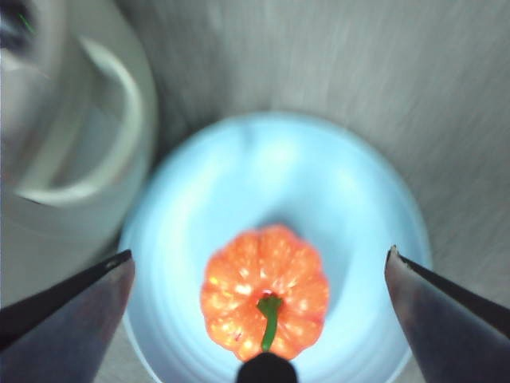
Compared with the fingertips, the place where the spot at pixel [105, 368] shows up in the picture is lower.
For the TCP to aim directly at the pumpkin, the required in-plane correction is 0 cm to the right and 5 cm down.
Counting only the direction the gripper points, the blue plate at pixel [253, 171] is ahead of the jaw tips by 14 cm.
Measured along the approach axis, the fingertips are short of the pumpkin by 5 cm.
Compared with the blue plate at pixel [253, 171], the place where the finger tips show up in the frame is lower.
